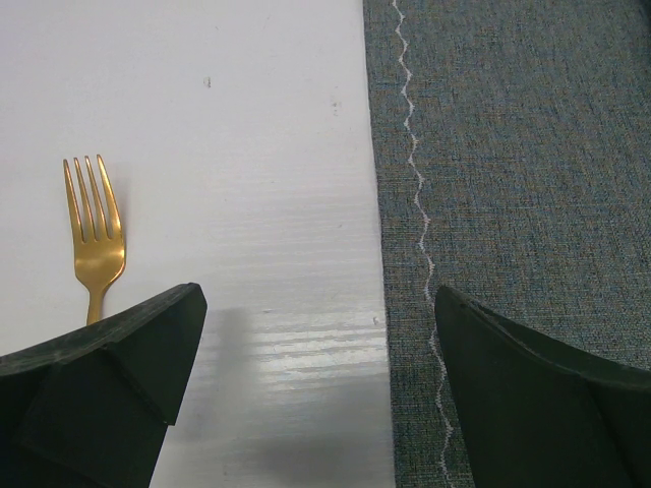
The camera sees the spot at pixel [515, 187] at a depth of 197 millimeters.
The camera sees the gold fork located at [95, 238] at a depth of 189 millimeters.
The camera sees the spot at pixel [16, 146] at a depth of 214 millimeters.
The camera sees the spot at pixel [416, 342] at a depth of 173 millimeters.
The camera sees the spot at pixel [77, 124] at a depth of 217 millimeters.
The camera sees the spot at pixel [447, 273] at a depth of 183 millimeters.
